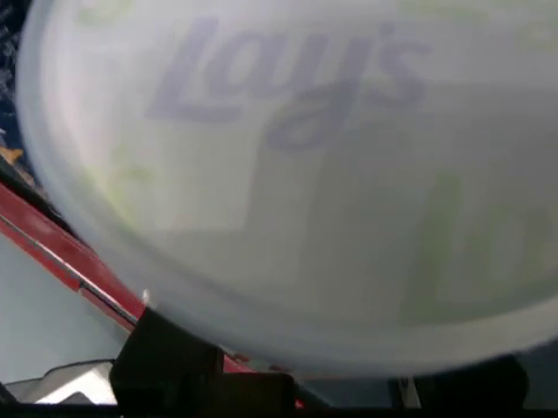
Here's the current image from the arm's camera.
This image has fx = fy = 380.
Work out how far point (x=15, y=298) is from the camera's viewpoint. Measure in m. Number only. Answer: 1.135
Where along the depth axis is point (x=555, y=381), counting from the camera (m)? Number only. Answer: 0.277
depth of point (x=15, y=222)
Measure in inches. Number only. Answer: 13.3
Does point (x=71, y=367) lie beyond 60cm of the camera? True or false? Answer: True.
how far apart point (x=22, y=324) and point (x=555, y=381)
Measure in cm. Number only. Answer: 128.9
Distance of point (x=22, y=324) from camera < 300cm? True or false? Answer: True.
